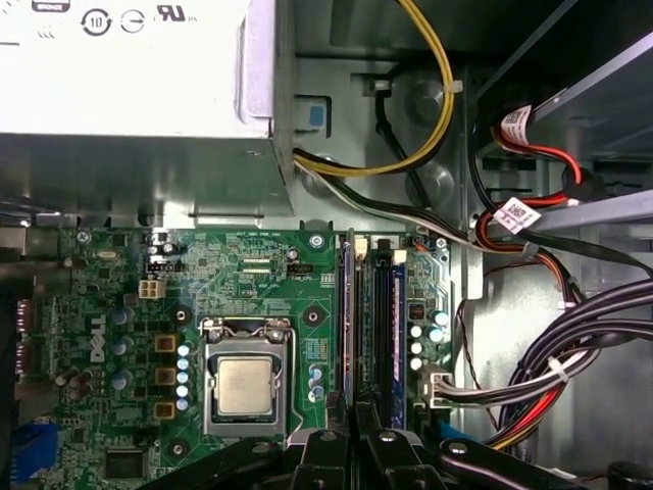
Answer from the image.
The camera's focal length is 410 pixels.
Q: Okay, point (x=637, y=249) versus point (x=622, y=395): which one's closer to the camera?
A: point (x=637, y=249)
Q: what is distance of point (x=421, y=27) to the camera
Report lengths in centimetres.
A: 16.7
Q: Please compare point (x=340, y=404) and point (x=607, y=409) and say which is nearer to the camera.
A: point (x=340, y=404)
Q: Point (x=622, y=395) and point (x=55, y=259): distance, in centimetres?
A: 35.4
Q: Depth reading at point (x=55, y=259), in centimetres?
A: 22.2
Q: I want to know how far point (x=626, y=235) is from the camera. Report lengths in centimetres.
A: 20.4
